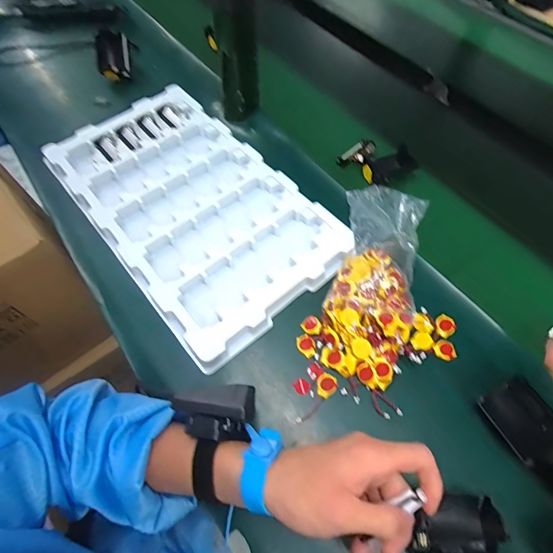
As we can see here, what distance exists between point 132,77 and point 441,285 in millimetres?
626

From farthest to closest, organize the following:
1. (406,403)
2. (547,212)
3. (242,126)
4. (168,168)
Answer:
(547,212) > (242,126) > (168,168) > (406,403)

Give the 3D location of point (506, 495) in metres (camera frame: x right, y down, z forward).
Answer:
(0.213, 0.203, 0.327)

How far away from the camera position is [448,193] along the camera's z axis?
0.52m

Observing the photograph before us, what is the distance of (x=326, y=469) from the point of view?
25.5 cm

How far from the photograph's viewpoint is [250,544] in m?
0.32

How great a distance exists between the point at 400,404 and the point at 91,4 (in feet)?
3.31

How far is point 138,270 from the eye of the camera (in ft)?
1.43

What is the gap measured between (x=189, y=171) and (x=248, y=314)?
0.24 m

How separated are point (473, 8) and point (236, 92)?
67.1 centimetres

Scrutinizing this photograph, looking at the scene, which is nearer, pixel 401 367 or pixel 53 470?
pixel 53 470

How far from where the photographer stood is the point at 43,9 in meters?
0.79

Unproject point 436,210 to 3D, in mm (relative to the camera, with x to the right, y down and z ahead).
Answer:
(231, -95, 508)

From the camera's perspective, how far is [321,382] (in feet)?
1.24

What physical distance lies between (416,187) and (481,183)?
10.17 inches

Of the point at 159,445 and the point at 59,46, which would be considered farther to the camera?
the point at 59,46

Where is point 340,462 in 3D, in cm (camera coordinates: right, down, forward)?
(4.6, 13.5, 25.6)

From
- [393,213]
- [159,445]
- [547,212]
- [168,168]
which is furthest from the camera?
[547,212]

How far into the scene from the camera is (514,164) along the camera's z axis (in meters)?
0.65

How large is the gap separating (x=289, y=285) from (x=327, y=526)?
0.24m

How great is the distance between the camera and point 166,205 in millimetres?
492

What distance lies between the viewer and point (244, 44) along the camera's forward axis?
0.47m
